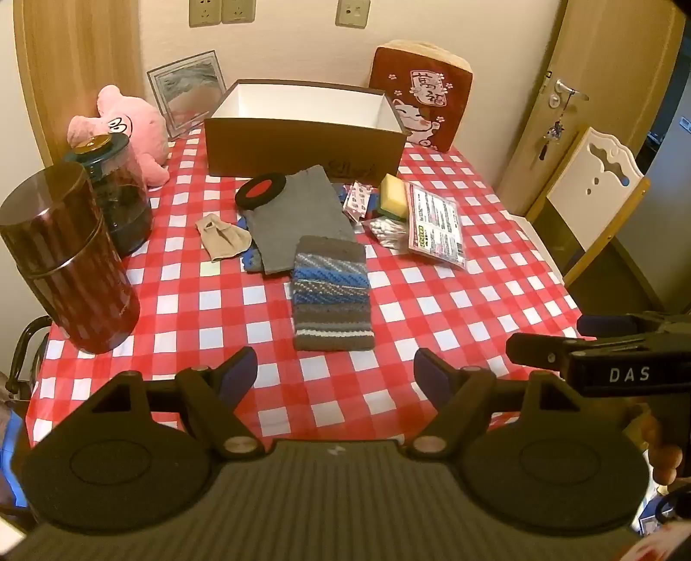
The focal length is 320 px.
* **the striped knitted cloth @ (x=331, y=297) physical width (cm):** 9.8
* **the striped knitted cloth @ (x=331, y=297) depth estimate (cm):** 38.5
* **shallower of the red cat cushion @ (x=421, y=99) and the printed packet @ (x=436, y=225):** printed packet
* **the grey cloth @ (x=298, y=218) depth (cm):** 45.6
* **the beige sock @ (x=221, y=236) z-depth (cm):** 43.3
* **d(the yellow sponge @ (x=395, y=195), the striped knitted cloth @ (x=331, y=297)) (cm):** 20.4
